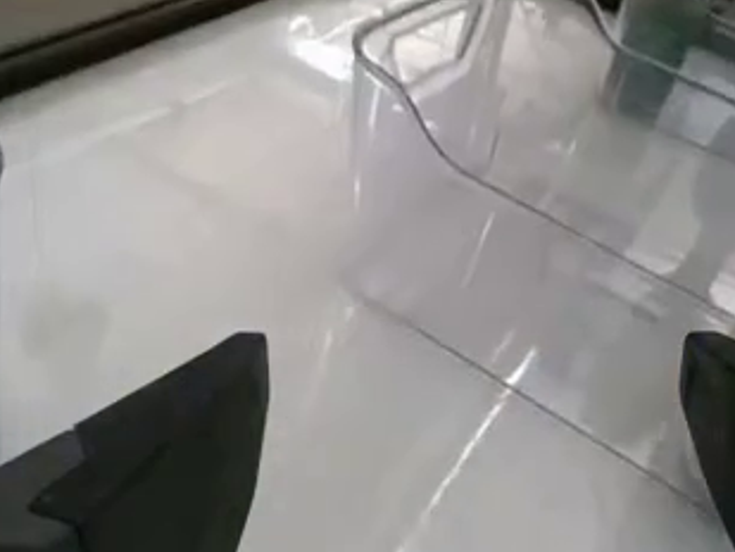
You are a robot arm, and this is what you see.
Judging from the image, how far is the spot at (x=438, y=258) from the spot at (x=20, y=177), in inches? approximately 8 inches
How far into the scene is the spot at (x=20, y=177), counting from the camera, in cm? approximately 36 centimeters
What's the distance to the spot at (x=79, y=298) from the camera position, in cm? approximately 31 centimeters
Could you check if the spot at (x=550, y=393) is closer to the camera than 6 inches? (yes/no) no
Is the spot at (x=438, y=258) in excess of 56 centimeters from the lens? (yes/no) no
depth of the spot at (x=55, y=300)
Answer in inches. approximately 12 inches
